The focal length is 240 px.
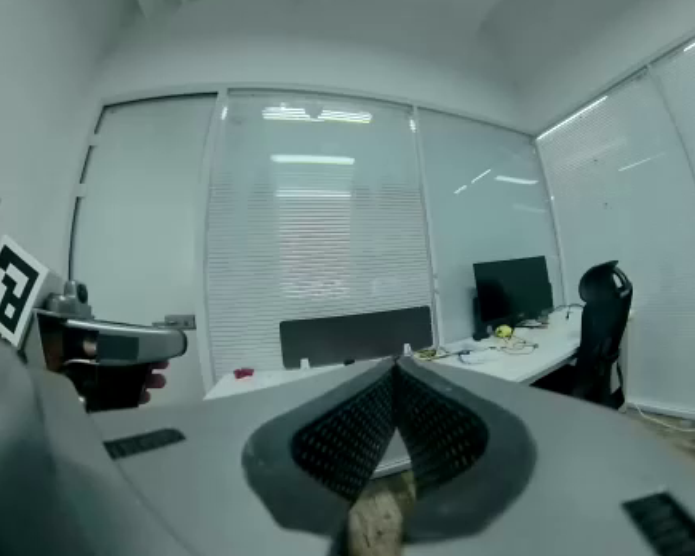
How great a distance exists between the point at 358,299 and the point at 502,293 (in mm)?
832

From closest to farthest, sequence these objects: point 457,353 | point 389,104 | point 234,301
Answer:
point 457,353 < point 234,301 < point 389,104

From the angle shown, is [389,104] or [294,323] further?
[389,104]

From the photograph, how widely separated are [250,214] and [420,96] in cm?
138.5

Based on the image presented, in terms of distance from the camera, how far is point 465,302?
1360mm

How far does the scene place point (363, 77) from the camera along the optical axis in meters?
1.294

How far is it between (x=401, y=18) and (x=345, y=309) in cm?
238.8

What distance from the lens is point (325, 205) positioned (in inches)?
50.04

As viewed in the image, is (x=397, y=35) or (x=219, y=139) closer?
(x=219, y=139)

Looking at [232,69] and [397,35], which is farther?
[397,35]

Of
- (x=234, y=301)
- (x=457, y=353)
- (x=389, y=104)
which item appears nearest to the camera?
(x=457, y=353)

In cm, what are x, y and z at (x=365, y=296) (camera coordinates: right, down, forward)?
(9.1, 9.8, 128.8)

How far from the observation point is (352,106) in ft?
4.262

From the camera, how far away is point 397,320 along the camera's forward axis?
49.76 inches

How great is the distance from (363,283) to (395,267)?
0.654 feet

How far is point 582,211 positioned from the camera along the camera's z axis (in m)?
1.227

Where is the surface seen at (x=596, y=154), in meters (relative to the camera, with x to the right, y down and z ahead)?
(1.744, -0.841, 0.991)

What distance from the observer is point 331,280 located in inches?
49.85

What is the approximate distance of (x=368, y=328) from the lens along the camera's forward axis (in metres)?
1.244

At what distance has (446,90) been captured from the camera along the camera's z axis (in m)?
1.380

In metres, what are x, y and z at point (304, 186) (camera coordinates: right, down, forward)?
(-0.245, -0.486, 1.257)

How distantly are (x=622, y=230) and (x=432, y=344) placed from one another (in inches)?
59.79

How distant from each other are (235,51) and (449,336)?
229.7cm
